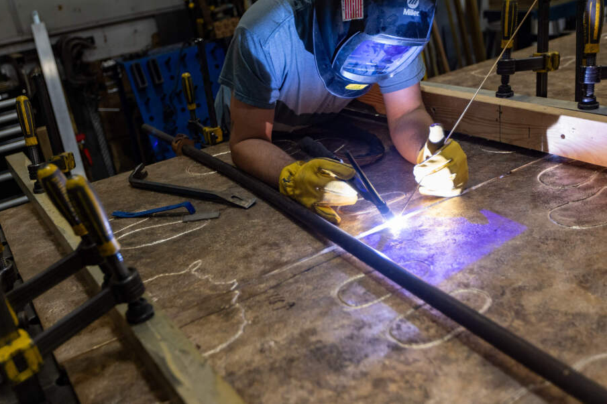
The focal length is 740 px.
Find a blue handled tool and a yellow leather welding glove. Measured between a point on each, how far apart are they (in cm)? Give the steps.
Blue handled tool: at (154, 210), depth ≈ 187.9 cm
Yellow leather welding glove: at (319, 185), depth ≈ 172.9 cm
Offset in the image plane ≈ 41.4 cm
Depth offset = 187.9 - 172.9 = 15.0 cm
Distance = √(offset in the image plane² + depth offset²) = √(41.4² + 15.0²) = 44.0 cm
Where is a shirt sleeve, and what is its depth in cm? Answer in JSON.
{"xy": [250, 71], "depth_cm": 197.4}
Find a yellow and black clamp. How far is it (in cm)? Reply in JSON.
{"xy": [109, 250], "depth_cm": 132.6}
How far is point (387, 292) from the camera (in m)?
1.46
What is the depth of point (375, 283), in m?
1.49
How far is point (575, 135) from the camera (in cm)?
177.4
